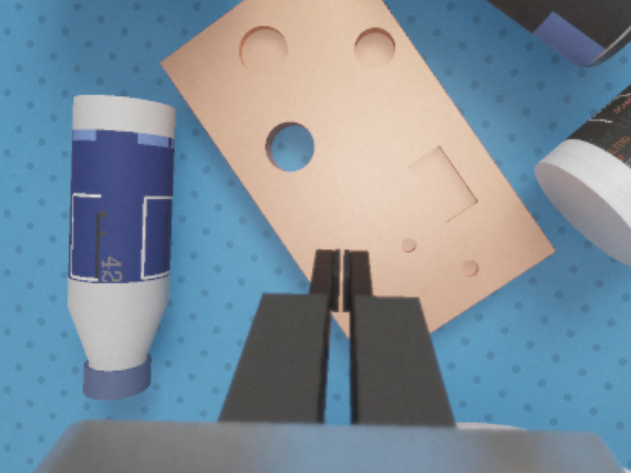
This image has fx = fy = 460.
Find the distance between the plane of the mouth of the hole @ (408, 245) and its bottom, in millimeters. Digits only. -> 5
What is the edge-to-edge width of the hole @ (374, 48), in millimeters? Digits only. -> 20
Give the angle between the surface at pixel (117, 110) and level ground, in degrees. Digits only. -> 20
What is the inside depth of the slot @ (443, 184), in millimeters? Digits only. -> 3
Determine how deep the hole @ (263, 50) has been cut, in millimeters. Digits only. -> 5
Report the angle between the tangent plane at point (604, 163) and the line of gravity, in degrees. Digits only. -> 52
